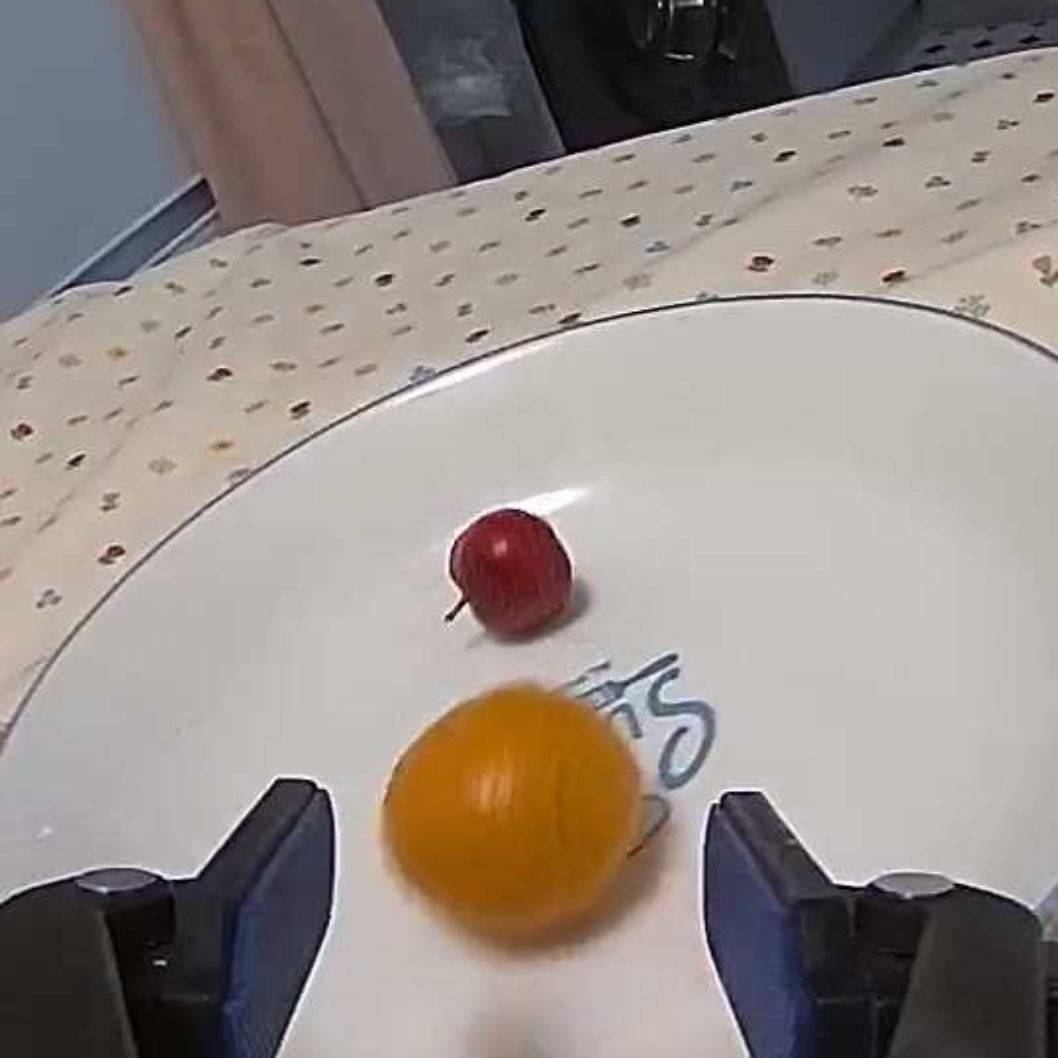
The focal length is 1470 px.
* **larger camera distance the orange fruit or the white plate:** white plate
